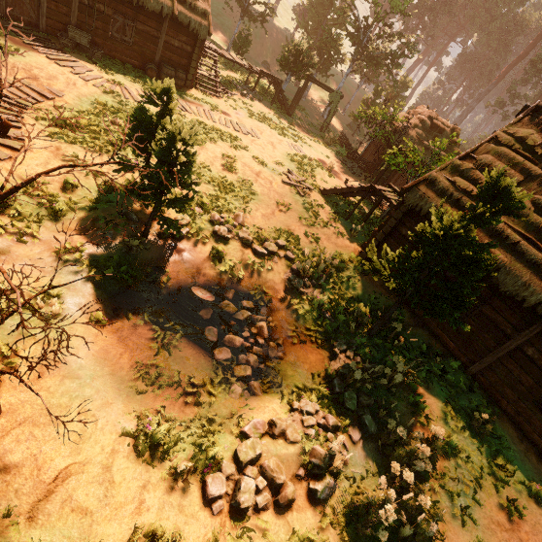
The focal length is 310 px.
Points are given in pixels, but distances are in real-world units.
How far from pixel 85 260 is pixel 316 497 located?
7574 millimetres

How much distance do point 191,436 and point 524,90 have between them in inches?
3849

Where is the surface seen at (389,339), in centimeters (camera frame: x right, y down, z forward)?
(421, 241, 1079)

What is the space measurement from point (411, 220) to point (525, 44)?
81027 mm

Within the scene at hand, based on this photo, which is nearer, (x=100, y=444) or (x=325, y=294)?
(x=100, y=444)

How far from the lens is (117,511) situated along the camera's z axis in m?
5.04

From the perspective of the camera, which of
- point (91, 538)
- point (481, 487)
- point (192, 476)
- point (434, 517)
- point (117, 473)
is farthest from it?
point (481, 487)

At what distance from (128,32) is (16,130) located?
1071 cm

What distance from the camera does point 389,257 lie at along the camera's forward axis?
8.60 meters

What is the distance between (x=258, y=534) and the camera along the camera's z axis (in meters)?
5.70

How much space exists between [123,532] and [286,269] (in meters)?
8.62

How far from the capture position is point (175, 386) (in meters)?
7.36

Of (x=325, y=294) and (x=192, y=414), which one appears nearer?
(x=192, y=414)

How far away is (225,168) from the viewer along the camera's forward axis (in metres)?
14.1

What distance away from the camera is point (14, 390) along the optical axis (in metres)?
5.77

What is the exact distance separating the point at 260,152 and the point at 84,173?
9.79 meters

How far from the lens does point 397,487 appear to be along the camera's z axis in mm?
6945

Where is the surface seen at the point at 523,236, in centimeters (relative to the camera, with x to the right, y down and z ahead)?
(802, -110, 949)

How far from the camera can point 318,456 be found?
6705 mm

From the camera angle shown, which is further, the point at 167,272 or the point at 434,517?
the point at 167,272

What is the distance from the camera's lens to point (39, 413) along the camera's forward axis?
220 inches

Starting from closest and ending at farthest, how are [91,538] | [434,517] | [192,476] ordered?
[91,538]
[192,476]
[434,517]

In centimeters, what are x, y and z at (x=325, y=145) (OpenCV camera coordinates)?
(471, -1071, 2613)
